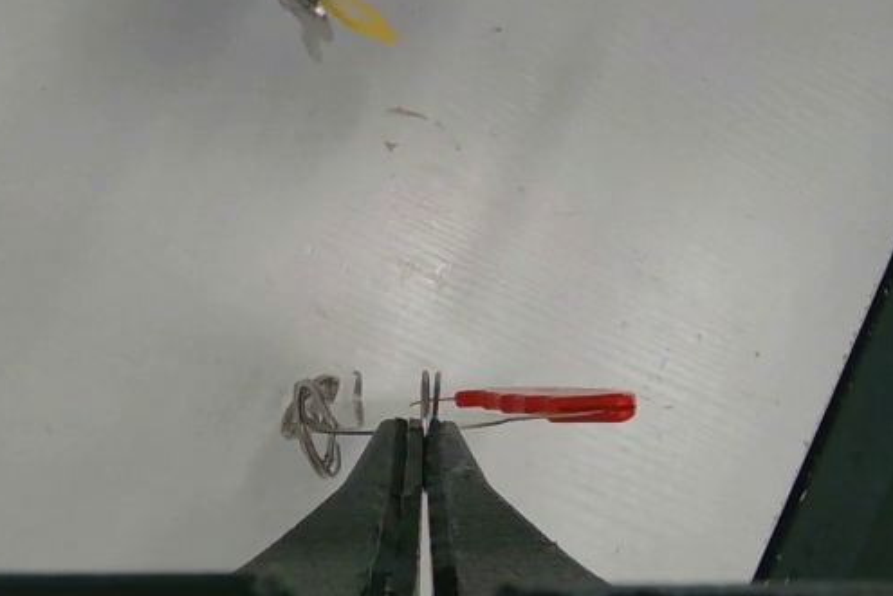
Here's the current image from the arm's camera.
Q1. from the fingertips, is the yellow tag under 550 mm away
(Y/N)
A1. Y

